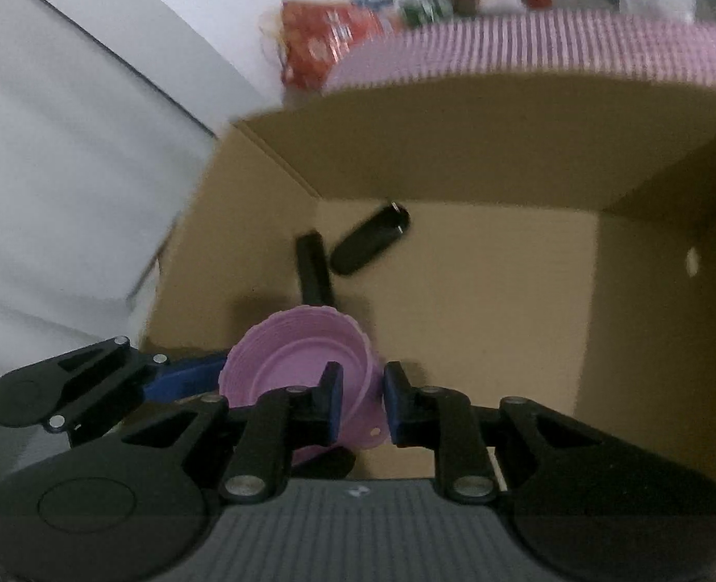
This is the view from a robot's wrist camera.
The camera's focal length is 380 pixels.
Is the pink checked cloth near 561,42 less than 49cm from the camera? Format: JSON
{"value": true}

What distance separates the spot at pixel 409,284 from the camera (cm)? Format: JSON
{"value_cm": 29.1}

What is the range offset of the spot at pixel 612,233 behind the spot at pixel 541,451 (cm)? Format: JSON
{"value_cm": 15.9}

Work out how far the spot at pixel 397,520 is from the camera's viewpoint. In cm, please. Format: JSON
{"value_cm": 5.1}

